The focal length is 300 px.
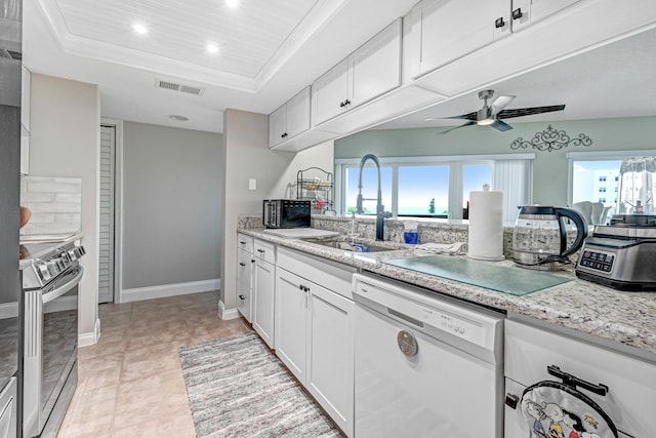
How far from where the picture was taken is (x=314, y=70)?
222 cm

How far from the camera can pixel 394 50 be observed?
163 cm

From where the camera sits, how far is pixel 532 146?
4582mm

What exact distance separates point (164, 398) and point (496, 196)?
2.15 m

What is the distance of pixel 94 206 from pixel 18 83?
2.20 metres

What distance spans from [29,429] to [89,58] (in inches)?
86.3

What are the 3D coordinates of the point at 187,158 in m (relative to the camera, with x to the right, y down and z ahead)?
(-1.84, -0.79, 3.92)

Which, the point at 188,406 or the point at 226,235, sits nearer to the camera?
the point at 188,406

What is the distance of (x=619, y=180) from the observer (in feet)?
3.72

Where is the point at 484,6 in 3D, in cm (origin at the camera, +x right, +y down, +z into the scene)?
(61, -83, 117)

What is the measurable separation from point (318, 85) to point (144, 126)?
8.23 ft

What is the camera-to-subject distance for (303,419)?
5.40ft

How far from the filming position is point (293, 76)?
2338 mm

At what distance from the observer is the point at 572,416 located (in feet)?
2.03

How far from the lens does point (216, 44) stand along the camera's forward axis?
2.10m

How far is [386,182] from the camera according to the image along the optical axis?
17.9 ft

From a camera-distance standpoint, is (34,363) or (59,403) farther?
(59,403)

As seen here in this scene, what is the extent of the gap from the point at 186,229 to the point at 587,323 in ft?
13.5

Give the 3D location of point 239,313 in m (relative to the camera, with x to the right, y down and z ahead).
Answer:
(-0.93, 0.99, 3.14)

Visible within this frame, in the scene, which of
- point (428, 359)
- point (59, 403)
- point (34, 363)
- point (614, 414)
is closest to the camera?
point (614, 414)

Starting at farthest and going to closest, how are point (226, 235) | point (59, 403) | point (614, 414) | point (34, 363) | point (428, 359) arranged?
point (226, 235) > point (59, 403) > point (34, 363) > point (428, 359) > point (614, 414)

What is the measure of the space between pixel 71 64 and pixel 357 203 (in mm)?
2299

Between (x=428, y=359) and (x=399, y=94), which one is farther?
(x=399, y=94)
